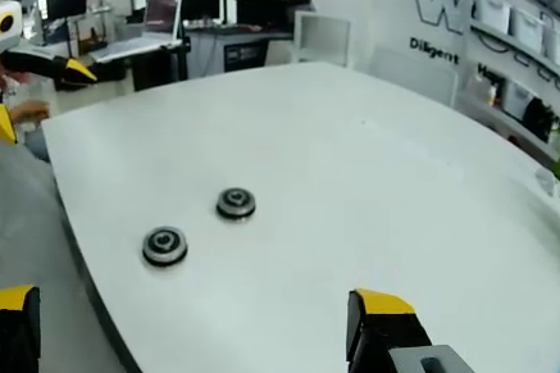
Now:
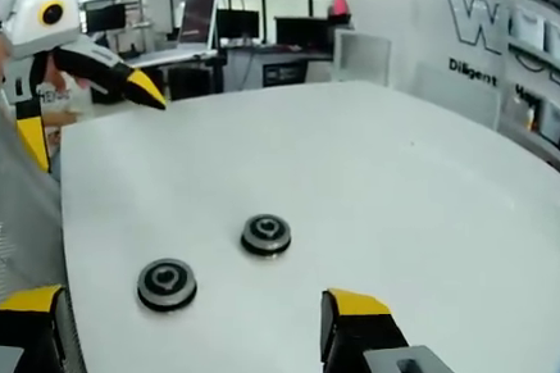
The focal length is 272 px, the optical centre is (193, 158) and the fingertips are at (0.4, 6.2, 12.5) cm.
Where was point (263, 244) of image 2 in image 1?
[234, 210]
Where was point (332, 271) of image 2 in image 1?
[300, 237]
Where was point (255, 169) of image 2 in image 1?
[223, 150]
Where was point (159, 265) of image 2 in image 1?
[158, 232]
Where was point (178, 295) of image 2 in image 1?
[174, 253]
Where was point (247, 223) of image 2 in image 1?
[221, 195]
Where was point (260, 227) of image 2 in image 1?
[231, 198]
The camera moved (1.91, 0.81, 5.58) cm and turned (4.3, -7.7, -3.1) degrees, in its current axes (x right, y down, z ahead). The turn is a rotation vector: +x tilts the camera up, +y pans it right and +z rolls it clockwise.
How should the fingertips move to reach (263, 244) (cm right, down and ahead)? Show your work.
In image 1: (234, 210)
Lens distortion: small
Corrected for the turn = (234, 210) rotated by (-4.3, 7.7, 3.1) degrees = (270, 237)
Disparity in x = 270 - 263 = 7 px, too small to triangulate
Depth by eye ≈ 20.8 cm
Right of the camera ≈ 5.6 cm
Down from the camera ≈ 7.0 cm
From the fingertips = (right, down, depth) - fingertips = (5.6, 7.0, 20.8) - (0.4, 6.2, 12.5) = (5.2, 0.8, 8.3) cm
Between the fingers? no
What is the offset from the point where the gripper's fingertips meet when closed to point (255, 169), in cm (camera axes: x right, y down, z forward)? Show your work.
In image 1: (223, 150)
Lens distortion: small
Corrected for the turn = (223, 150) rotated by (-4.3, 7.7, 3.1) degrees = (261, 173)
Disparity in x = 261 - 255 = 6 px, too small to triangulate
Depth by eye ≈ 34.9 cm
Right of the camera ≈ 8.1 cm
Down from the camera ≈ 1.5 cm
From the fingertips = (right, down, depth) - fingertips = (8.1, 1.5, 34.9) - (0.4, 6.2, 12.5) = (7.7, -4.7, 22.4) cm
Between the fingers? no
